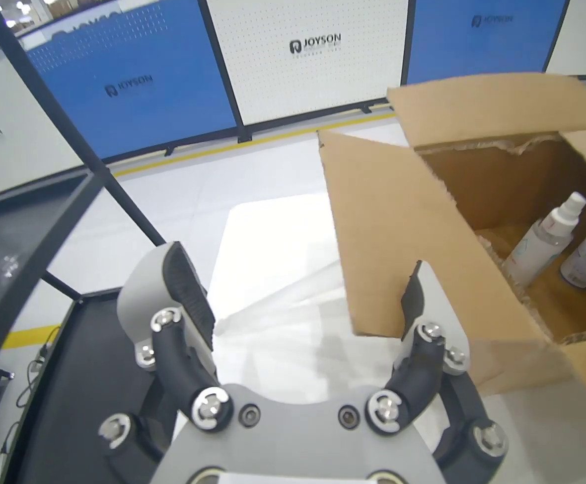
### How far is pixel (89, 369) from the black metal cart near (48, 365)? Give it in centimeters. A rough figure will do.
12 centimeters.

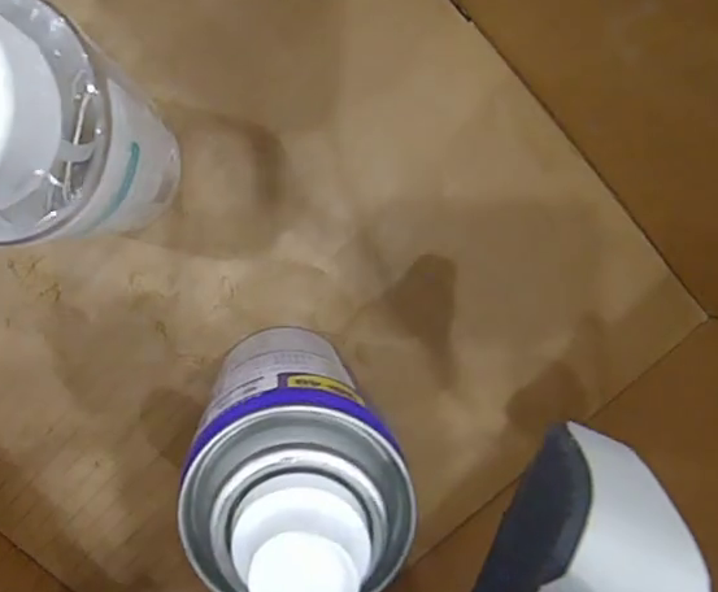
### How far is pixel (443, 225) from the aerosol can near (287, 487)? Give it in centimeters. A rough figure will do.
12 centimeters.

